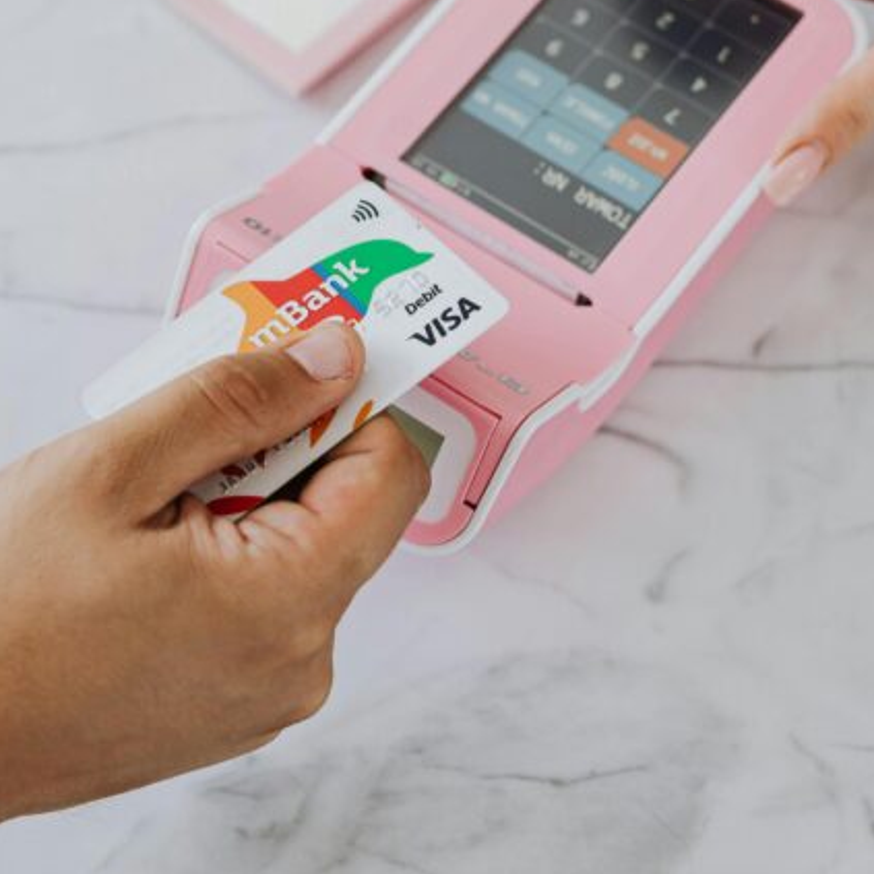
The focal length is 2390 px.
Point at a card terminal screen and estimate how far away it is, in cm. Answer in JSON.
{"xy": [602, 91], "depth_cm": 62.4}
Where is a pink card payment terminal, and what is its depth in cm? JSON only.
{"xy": [567, 162], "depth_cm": 61.3}
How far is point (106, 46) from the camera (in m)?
0.674
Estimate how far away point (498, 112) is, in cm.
62.2
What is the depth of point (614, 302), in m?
0.592
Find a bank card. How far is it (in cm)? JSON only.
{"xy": [296, 300], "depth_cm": 56.3}
